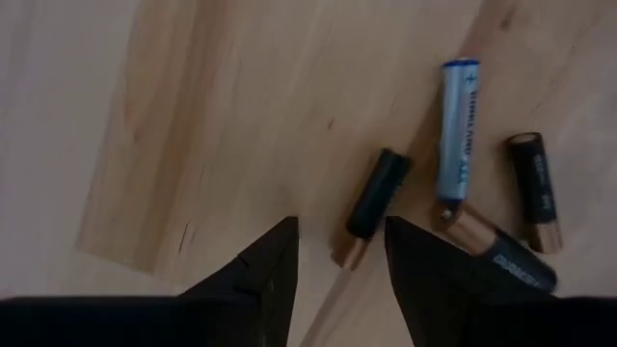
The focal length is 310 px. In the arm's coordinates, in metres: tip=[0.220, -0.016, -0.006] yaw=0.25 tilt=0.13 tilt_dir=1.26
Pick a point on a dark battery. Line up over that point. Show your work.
Dark battery: pixel (371, 196)
Where the gripper would land: (339, 230)
Offset right in the image ≈ 0.010 m
Offset up in the image ≈ 0.014 m
Image right, in the arm's axes = (cos(yaw), sin(yaw)) = (cos(0.25), sin(0.25)) = (0.969, 0.247)
Image up, in the arm's axes = (-sin(yaw), cos(yaw)) = (-0.247, 0.969)
Move = offset right * image right + offset up * image up = 0.010 * (0.969, 0.247) + 0.014 * (-0.247, 0.969) = (0.006, 0.016) m
Target = tip + move = (0.220, -0.016) + (0.006, 0.016) = (0.226, 0.000) m
Distance to move = sqrt(0.006^2 + 0.016^2) = 0.017 m
Lined up already (within 0.02 m)? 0.017 < 0.02, so yes
